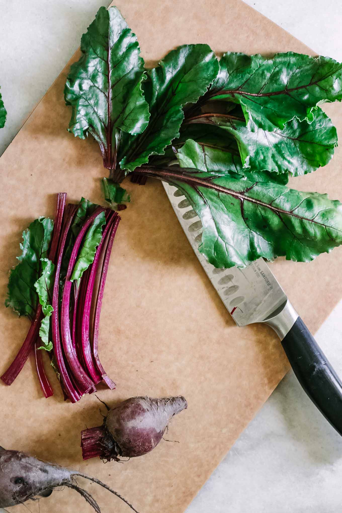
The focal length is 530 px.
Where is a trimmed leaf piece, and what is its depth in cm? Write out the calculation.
Location: (107, 84)
Opposite edges: (105, 165), (110, 7)
Size in pixels = sqrt((110 - 105)**2 + (165 - 7)**2) = 158 px
Physical size ~ 13.9 cm
Depth = focal length * physical size / size in pixels = 530 * 13.9 / 158 = 46.6 cm
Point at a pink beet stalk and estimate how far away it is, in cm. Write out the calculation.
Location: (54, 315)
Opposite edges: (68, 206), (71, 401)
Size in pixels = sqrt((71 - 68)**2 + (401 - 206)**2) = 195 px
Physical size ~ 17.8 cm
Depth = focal length * physical size / size in pixels = 530 * 17.8 / 195 = 48.4 cm
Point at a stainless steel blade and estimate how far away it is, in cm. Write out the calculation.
Location: (233, 281)
Opposite edges: (162, 183), (270, 316)
Size in pixels = sqrt((270 - 162)**2 + (316 - 183)**2) = 171 px
Physical size ~ 16.0 cm
Depth = focal length * physical size / size in pixels = 530 * 16.0 / 171 = 49.6 cm
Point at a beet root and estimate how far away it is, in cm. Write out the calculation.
Location: (131, 428)
Opposite edges: (82, 453), (184, 400)
Size in pixels = sqrt((184 - 82)**2 + (453 - 400)**2) = 115 px
Physical size ~ 10.3 cm
Depth = focal length * physical size / size in pixels = 530 * 10.3 / 115 = 47.5 cm
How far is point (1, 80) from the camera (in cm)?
50.3
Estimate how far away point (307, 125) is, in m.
0.466
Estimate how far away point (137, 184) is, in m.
0.497
